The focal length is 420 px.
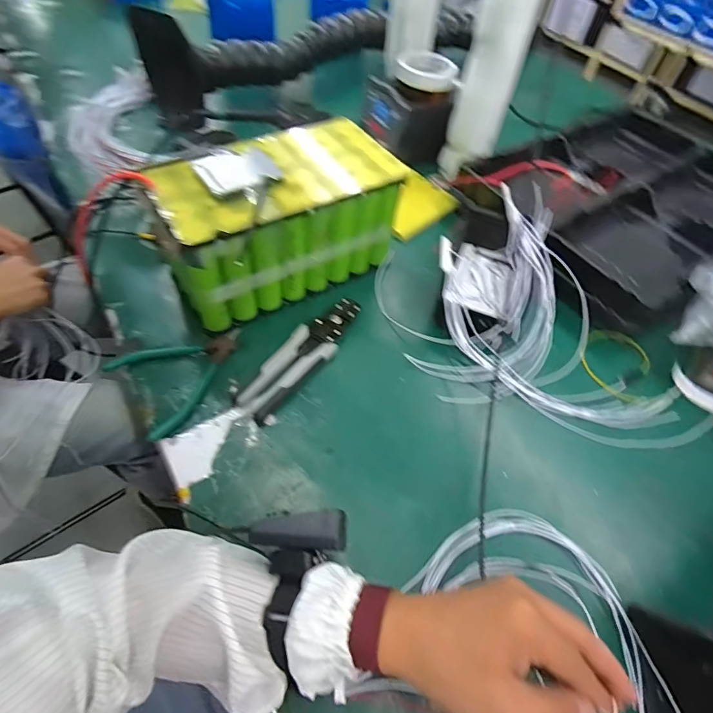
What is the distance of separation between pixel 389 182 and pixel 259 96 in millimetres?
523

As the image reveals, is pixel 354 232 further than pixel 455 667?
Yes

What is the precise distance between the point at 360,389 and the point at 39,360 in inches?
20.18

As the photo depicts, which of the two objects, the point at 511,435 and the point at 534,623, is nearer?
the point at 534,623

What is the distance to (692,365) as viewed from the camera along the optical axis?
0.54 metres

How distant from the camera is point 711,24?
136.9cm

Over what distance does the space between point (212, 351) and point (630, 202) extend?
65.5 cm

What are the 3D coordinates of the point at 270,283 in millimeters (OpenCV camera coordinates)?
(-102, -86, 501)

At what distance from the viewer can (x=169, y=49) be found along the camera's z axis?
2.329 ft

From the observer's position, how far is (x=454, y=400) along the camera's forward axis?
489 mm

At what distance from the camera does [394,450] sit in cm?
45.0

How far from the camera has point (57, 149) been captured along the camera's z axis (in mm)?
710

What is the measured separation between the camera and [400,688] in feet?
1.08

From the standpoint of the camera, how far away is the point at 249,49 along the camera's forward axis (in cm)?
79.0

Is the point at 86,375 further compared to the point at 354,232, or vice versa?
the point at 86,375

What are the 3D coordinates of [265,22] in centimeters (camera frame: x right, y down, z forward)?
(-19.7, -72.9, 92.5)

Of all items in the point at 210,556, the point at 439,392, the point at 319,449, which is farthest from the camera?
the point at 439,392

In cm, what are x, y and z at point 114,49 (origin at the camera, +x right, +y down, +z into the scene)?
(-69.5, -88.0, 121.8)

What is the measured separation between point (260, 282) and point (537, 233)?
344 millimetres

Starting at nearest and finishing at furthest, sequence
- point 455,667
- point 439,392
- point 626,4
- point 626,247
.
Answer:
point 455,667, point 439,392, point 626,247, point 626,4

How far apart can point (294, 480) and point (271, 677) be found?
0.16 m

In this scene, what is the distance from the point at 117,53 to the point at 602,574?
1.65 metres

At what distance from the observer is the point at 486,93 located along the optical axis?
2.013 feet
